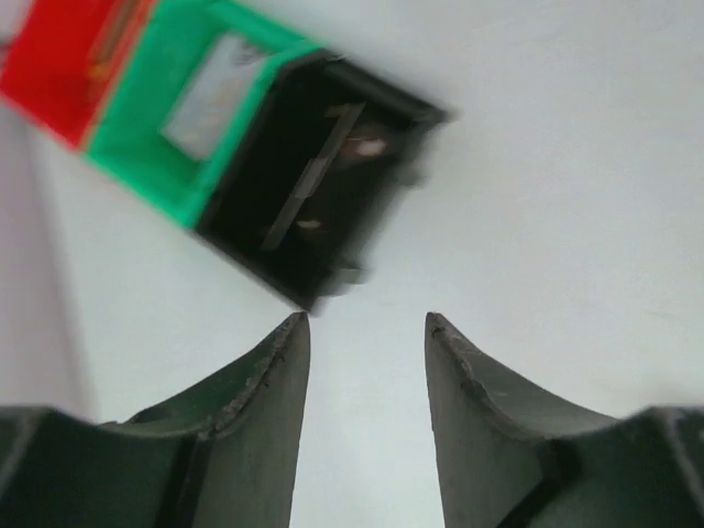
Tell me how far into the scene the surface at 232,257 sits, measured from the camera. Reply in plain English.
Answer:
The distance between the camera and the surface at 232,257 comes out to 0.357 m.
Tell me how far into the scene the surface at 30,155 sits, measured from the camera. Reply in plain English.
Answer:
The distance between the camera and the surface at 30,155 comes out to 0.524 m.
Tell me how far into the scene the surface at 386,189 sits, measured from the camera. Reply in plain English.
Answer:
The distance between the camera and the surface at 386,189 comes out to 0.387 m.
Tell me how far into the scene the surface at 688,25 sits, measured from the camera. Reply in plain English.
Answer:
The distance between the camera and the surface at 688,25 comes out to 0.326 m.
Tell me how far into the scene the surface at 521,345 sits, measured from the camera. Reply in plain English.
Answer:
The distance between the camera and the surface at 521,345 comes out to 0.362 m.
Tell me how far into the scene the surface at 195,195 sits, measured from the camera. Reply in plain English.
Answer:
The distance between the camera and the surface at 195,195 comes out to 0.359 m.
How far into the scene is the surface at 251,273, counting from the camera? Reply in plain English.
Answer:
The z-distance from the camera to the surface at 251,273 is 0.349 m.
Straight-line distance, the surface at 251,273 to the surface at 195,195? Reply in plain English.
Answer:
The vector from the surface at 251,273 to the surface at 195,195 has a length of 0.074 m.
